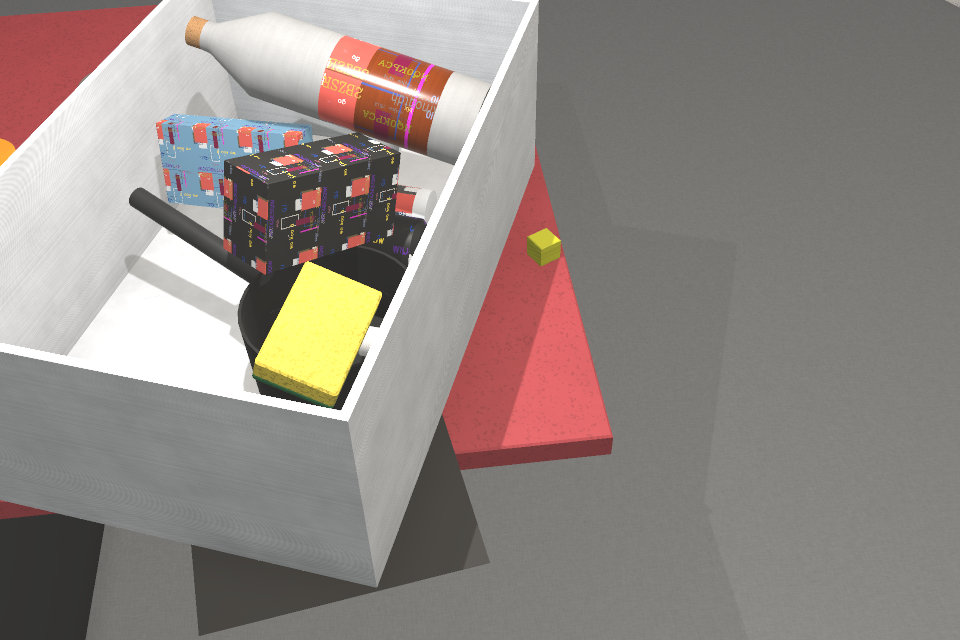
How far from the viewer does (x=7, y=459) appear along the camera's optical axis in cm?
85.4

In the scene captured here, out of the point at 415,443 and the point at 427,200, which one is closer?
the point at 415,443

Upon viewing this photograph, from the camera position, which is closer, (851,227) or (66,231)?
(66,231)

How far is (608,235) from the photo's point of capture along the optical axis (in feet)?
7.859

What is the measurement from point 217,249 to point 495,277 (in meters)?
0.299

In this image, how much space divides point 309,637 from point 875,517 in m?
1.027

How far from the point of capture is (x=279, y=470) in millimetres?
754

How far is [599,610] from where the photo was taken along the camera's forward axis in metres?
1.715

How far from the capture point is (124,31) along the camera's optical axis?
149.6cm

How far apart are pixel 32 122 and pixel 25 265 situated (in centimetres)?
47.3

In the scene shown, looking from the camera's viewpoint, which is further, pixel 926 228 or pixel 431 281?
pixel 926 228

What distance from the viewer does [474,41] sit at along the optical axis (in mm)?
1140

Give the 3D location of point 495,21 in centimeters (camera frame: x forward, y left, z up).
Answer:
(111.6, -1.7, 32.9)

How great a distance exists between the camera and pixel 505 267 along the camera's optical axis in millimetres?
1119

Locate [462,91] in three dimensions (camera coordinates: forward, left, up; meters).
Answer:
(0.977, 0.017, 0.221)

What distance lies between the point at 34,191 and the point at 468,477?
1130 mm

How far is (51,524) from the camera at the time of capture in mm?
1590
